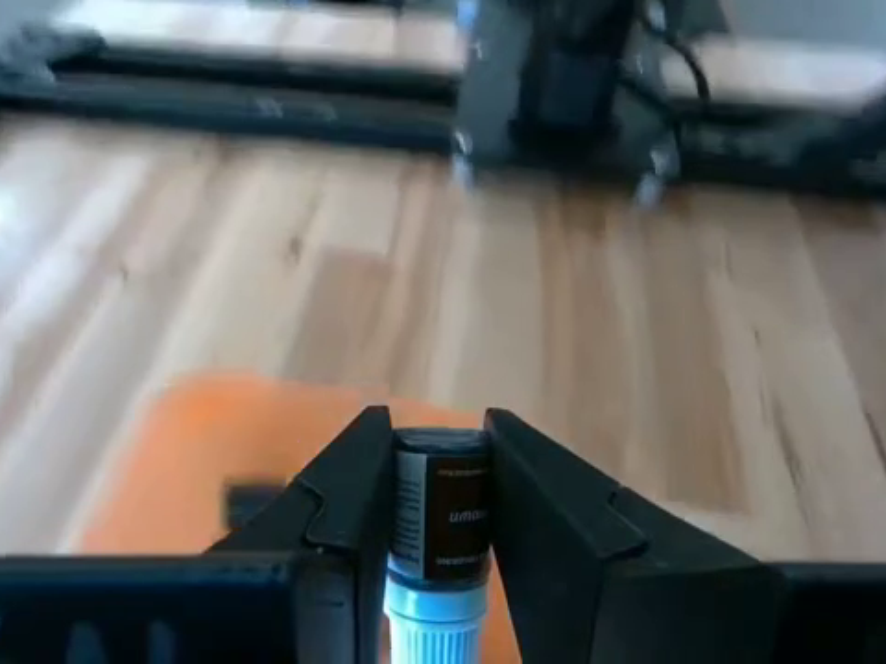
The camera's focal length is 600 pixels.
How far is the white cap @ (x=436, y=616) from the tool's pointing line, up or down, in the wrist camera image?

1.5 cm down.

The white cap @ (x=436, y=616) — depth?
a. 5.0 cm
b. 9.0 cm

b

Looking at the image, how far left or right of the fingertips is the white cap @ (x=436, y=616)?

0.3 cm to the left.

